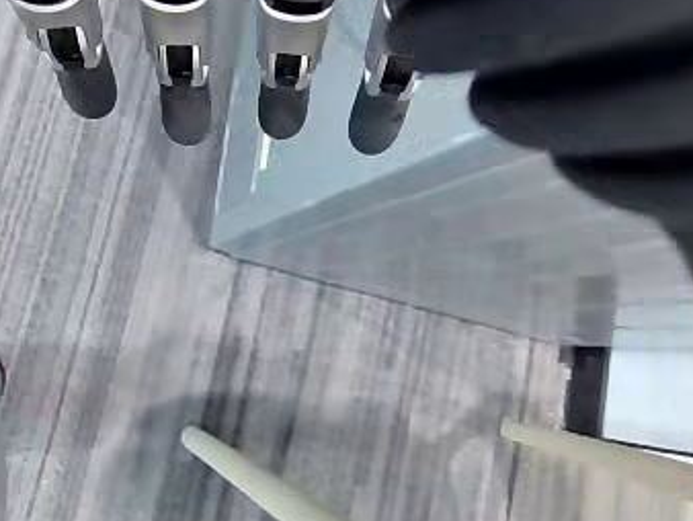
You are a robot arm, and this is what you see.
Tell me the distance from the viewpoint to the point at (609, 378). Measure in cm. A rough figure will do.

Somewhere near 83 cm.

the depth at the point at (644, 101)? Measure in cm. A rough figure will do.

Maybe 7 cm.

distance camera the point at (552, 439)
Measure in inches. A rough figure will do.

Looks like 30 in.

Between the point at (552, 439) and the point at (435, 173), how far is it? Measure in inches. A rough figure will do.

They're about 22 in apart.

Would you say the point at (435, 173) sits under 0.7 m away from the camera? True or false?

true

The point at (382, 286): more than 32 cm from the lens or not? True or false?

true

